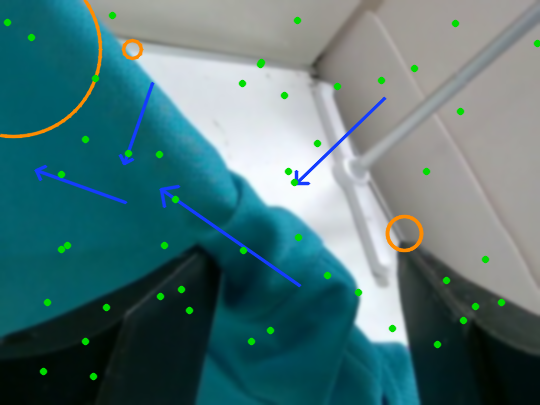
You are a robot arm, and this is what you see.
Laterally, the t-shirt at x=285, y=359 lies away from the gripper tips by 0.6 cm left.
